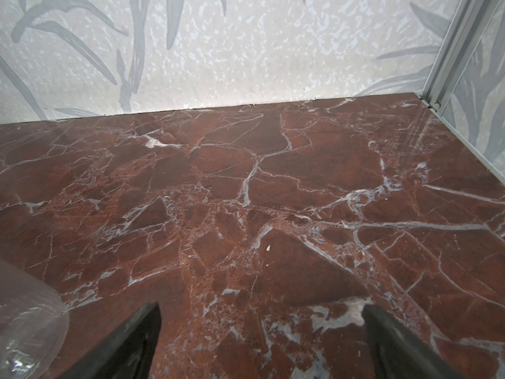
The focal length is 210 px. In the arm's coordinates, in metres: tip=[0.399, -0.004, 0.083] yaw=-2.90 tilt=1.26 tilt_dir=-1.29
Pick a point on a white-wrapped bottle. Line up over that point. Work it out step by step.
White-wrapped bottle: pixel (16, 319)
Spot straight below the gripper: (271, 352)
Gap right in the picture ≈ -0.216 m
Gap up in the picture ≈ 0.023 m
Picture right, in the arm's axes = (cos(yaw), sin(yaw)) = (cos(-2.90), sin(-2.90)) = (-0.971, -0.239)
Picture up, in the arm's axes = (-sin(yaw), cos(yaw)) = (0.239, -0.971)
Move = gap right × picture right + gap up × picture up = -0.216 × (-0.971, -0.239) + 0.023 × (0.239, -0.971) = (0.215, 0.029) m
New position = tip + move = (0.399, -0.004) + (0.215, 0.029) = (0.614, 0.025) m
Distance to move = √(0.215² + 0.029²) = 0.217 m
Lined up before the move (within 0.02 m)? 0.217 ≥ 0.02, so no
